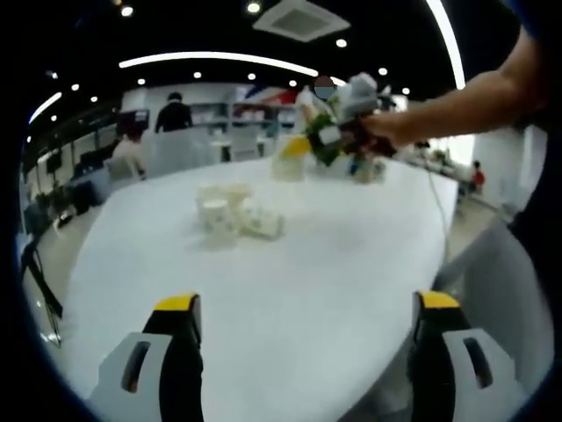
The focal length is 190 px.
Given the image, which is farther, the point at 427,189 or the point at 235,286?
the point at 427,189

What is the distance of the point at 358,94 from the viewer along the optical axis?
0.255 m

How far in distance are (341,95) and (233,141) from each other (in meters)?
2.870

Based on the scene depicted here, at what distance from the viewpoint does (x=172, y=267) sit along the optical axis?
0.887 ft

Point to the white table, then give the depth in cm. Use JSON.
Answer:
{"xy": [290, 290], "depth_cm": 26.0}

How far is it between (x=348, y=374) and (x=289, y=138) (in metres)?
0.354

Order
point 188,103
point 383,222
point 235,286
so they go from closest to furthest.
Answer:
point 235,286 < point 383,222 < point 188,103

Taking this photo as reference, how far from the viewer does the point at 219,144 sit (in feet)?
8.679

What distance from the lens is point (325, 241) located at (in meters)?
0.383

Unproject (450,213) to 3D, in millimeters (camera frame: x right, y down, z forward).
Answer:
(615, -13, 577)

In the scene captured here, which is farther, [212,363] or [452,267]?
[452,267]

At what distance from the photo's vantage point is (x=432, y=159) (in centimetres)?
308.8

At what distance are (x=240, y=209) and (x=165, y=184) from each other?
65.3 cm

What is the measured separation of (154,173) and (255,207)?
3.039 feet

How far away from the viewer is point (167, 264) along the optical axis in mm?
275

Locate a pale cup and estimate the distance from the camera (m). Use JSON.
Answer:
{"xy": [288, 163], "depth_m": 0.332}

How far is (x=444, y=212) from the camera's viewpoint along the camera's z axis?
57.8cm

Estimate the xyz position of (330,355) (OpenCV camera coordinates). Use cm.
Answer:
(3.5, 15.8, 16.8)

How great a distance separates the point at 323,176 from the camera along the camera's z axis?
889mm
